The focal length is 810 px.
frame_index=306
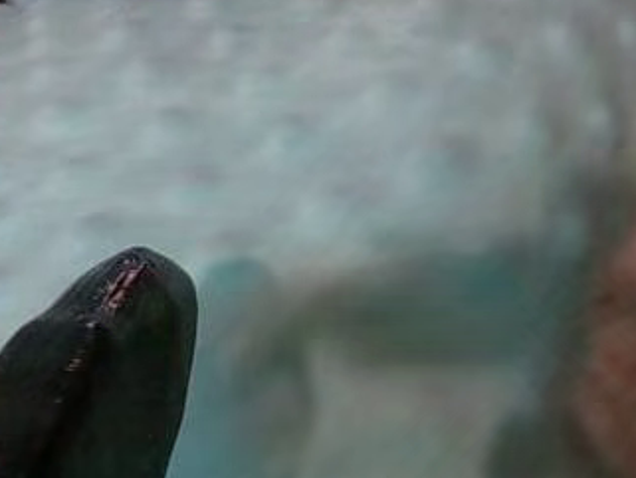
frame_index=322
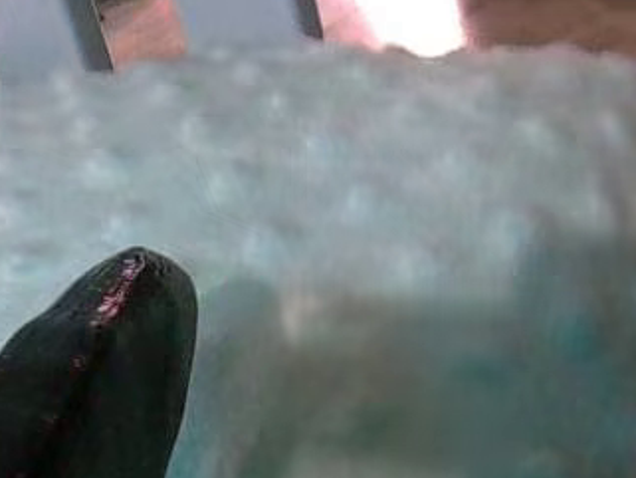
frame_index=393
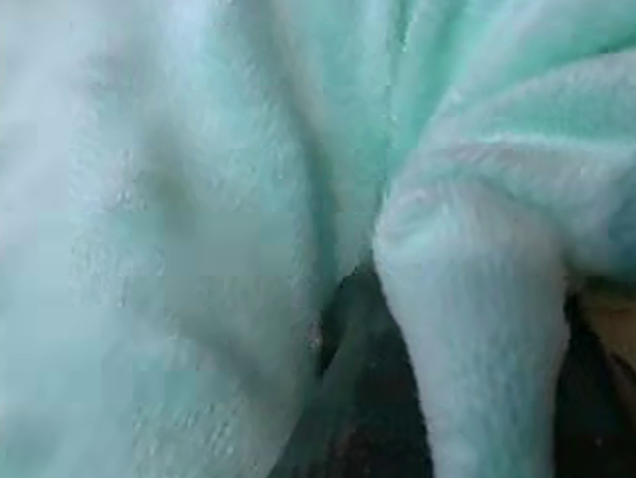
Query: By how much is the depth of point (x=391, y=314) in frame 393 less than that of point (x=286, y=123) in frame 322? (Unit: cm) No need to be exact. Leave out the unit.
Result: 12
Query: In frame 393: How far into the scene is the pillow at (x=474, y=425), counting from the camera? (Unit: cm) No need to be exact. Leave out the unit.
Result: 6
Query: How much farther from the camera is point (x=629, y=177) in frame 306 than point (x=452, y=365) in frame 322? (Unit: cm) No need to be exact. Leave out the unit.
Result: 4
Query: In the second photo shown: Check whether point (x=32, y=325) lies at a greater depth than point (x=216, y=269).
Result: No
